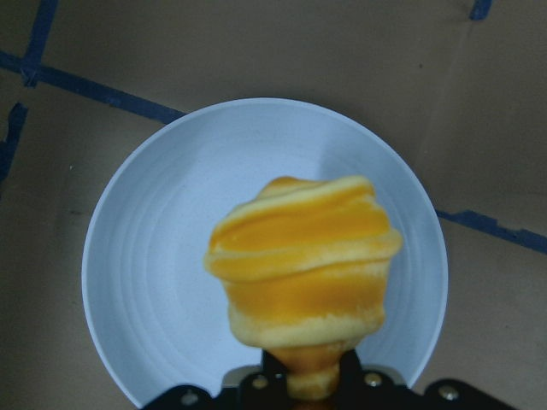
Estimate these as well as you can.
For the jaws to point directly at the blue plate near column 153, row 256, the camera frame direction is up.
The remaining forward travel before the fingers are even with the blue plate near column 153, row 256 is 0.08 metres.
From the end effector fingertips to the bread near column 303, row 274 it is 0.05 metres.
